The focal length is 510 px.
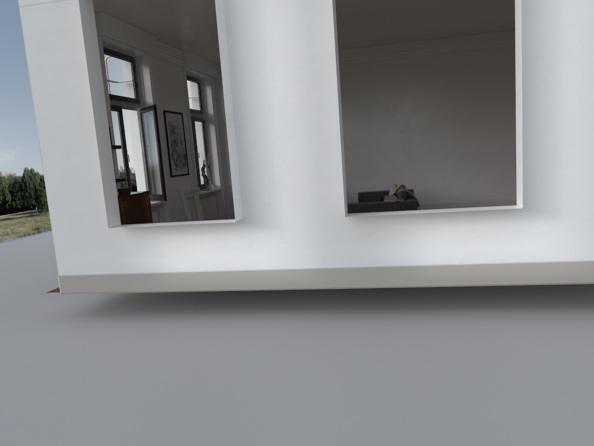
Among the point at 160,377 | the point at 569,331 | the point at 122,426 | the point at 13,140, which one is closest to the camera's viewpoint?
the point at 122,426

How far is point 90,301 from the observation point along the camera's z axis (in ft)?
26.0

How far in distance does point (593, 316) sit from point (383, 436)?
11.2 feet

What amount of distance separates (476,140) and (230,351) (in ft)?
29.2

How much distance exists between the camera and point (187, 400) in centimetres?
439

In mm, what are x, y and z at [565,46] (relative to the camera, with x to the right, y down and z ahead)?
(2752, -1927, 5275)

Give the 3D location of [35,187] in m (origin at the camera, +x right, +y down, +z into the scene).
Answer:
(-5.76, -1.03, 11.32)

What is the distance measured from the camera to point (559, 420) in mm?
3655

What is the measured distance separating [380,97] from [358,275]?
7.38 metres

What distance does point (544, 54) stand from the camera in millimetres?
5323

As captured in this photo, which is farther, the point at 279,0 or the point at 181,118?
the point at 181,118

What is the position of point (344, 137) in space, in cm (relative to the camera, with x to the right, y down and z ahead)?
(118, -238, 1263)

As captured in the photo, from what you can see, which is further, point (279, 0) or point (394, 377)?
point (279, 0)

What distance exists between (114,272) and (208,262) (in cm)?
132

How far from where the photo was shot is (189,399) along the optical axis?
4.41m

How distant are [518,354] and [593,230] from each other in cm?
174

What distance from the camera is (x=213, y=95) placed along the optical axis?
42.2 feet

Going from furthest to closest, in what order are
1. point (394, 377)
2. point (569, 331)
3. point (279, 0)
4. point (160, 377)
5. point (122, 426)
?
point (279, 0) → point (569, 331) → point (160, 377) → point (394, 377) → point (122, 426)

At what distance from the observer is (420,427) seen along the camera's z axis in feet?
12.1

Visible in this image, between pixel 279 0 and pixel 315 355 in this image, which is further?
pixel 279 0

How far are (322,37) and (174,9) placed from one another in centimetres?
352

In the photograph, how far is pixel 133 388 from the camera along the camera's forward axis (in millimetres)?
4717

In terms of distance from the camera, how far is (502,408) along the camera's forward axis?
388 centimetres
